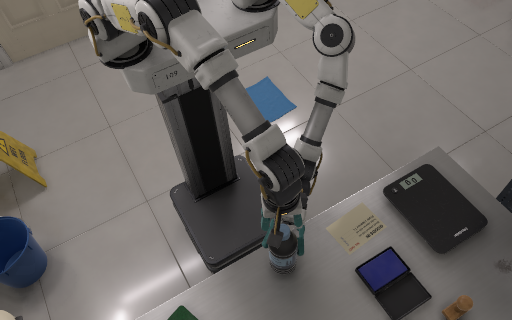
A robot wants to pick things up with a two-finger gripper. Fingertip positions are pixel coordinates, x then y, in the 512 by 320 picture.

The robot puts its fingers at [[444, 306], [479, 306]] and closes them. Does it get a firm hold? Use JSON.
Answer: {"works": true}

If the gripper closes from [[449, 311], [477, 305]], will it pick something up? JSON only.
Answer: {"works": true}

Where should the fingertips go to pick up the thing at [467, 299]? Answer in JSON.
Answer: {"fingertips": [[452, 295], [471, 315]]}

